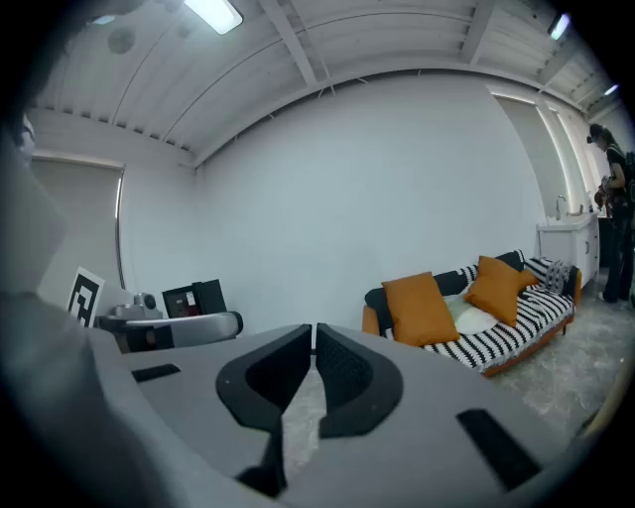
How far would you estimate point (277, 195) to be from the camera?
145.0 cm

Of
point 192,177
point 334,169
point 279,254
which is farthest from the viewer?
point 192,177

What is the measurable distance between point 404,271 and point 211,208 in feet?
7.906

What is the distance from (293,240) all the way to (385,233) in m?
0.834

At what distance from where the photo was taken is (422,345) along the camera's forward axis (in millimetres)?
686

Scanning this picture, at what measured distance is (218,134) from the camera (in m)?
1.459

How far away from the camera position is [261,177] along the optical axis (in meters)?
1.498

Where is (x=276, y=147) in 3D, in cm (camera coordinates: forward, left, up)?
(141.9, 45.1, 115.6)

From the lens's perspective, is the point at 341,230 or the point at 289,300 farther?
the point at 289,300

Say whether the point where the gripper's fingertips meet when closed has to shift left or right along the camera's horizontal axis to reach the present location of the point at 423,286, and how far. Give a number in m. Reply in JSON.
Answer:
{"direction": "right", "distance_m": 0.766}

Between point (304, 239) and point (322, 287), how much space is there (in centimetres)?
47.6

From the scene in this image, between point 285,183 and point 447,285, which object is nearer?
point 447,285

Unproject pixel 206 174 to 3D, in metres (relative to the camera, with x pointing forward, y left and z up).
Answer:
(1.818, 1.674, 1.191)

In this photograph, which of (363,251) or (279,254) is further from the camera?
(279,254)

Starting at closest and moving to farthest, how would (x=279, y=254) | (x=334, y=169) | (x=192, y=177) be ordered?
(x=334, y=169)
(x=279, y=254)
(x=192, y=177)

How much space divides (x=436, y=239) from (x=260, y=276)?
172.1cm

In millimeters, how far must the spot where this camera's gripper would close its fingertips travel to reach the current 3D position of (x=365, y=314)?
1123

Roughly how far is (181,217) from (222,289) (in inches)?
44.95

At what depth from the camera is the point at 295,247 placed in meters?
1.423

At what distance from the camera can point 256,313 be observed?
1.646 metres

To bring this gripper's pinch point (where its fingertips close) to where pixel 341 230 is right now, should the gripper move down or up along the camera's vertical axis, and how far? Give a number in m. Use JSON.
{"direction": "up", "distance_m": 0.243}

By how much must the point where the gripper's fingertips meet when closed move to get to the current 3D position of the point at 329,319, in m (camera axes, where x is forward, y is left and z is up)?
(1.261, -0.126, -0.595)

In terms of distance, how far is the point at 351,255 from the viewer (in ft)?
4.149

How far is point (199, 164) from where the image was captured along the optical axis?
1723mm

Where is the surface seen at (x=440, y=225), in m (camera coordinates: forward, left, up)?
(1.014, -0.997, 0.219)

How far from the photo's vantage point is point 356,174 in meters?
1.195

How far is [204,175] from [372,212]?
2424 millimetres
